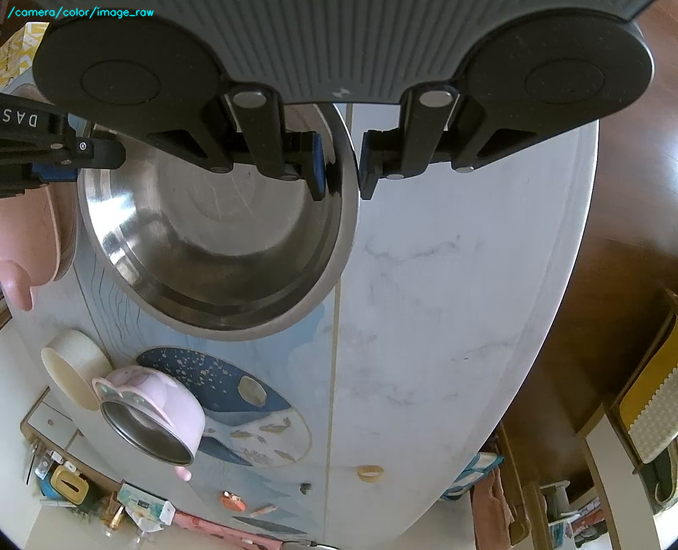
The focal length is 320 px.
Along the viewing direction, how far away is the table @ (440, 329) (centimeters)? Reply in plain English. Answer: The table @ (440, 329) sits about 24.7 centimeters away.
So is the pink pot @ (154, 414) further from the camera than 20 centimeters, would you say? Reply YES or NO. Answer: YES
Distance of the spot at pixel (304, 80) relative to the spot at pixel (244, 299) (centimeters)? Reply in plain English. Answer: I get 15.7 centimeters.
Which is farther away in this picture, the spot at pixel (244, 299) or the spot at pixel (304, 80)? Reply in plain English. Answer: The spot at pixel (244, 299).
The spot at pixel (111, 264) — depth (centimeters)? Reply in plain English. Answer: Roughly 17.2 centimeters from the viewpoint.
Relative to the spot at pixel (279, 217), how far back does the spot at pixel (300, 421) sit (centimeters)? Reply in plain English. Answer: That's about 13.1 centimeters.
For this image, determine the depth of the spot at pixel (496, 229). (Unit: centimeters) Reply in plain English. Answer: About 20.4 centimeters from the camera.
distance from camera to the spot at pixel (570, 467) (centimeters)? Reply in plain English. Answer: I'd estimate 176.0 centimeters.
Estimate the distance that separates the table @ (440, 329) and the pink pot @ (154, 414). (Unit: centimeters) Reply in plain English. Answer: Estimated: 27.7 centimeters.
